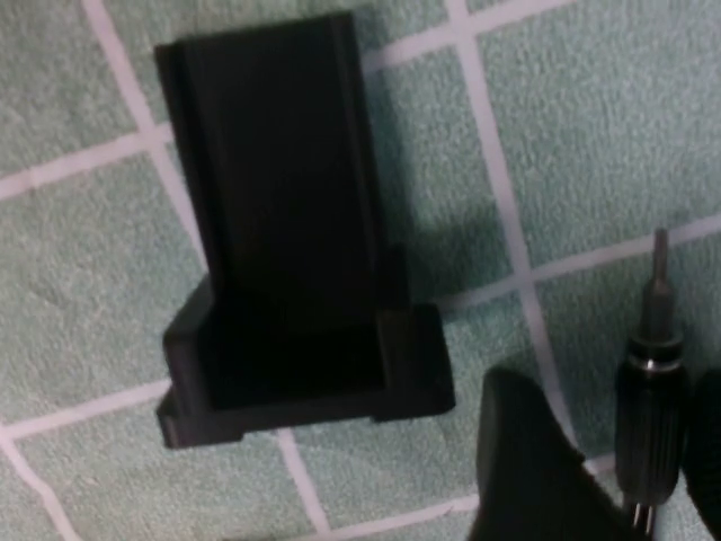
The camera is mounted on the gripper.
**Question:** depth of the spot at pixel 377,449
I need it in centimetres. Round it. Don't use digits.
**Answer:** Thirteen centimetres.

**Question:** Depth to the spot at pixel 278,147, please. I need it in centimetres. Round it. Don't use digits.
**Answer:** Ten centimetres.

**Question:** Say the depth of the spot at pixel 390,77. I need it in centimetres. Round it. Don't use digits.
**Answer:** Ten centimetres.

**Question:** how far apart the spot at pixel 390,77 and the spot at pixel 65,40
I need it in centimetres. Round it. Don't use digits.
**Answer:** Five centimetres.

**Question:** Camera-to-spot at pixel 65,40 range, in centimetres? Round it. Don't use digits.
**Answer:** Ten centimetres.

**Question:** Calculate the distance from the spot at pixel 551,462 to the spot at pixel 140,445. I need it in centimetres. Round it. Don't use digits.
**Answer:** Eight centimetres.

**Question:** distance camera the spot at pixel 551,462
I need it in centimetres. Round it. Don't use digits.
**Answer:** Eight centimetres.

